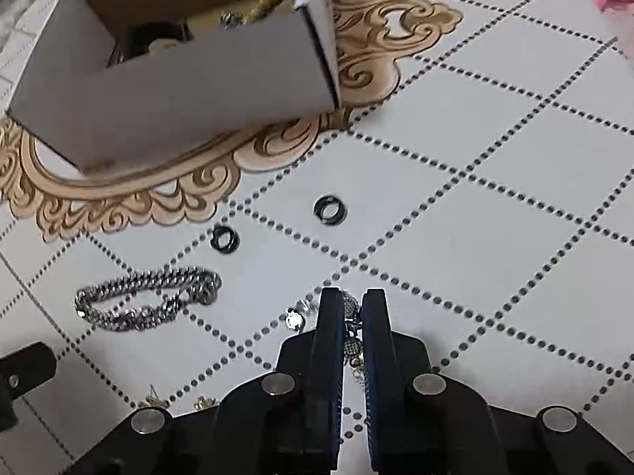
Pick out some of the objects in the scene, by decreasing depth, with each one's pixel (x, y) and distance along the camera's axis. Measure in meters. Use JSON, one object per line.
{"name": "black ring", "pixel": [224, 239], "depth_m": 0.196}
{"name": "black ring", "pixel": [330, 210], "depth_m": 0.192}
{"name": "silver chain bracelet", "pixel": [200, 285], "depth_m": 0.181}

